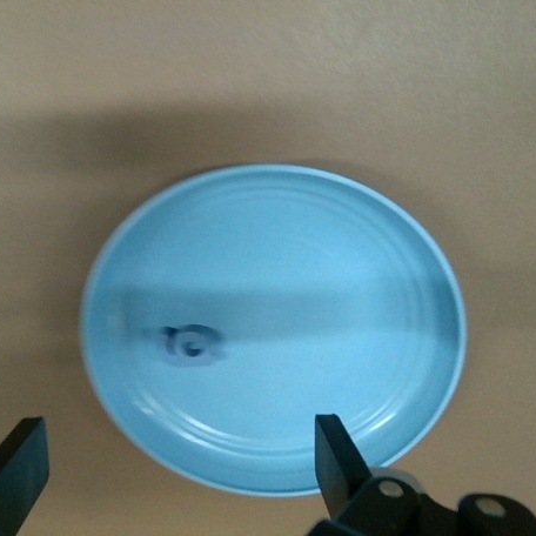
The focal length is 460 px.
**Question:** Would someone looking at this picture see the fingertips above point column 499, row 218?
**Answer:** No.

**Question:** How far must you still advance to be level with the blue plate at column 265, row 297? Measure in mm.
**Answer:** About 90 millimetres along the axis.

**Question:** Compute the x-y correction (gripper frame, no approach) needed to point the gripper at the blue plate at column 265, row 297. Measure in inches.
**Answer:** Move 1.6 inches right and 1.0 inches up.

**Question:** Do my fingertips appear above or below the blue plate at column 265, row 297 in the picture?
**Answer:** In the picture, the fingertips are below the blue plate at column 265, row 297.

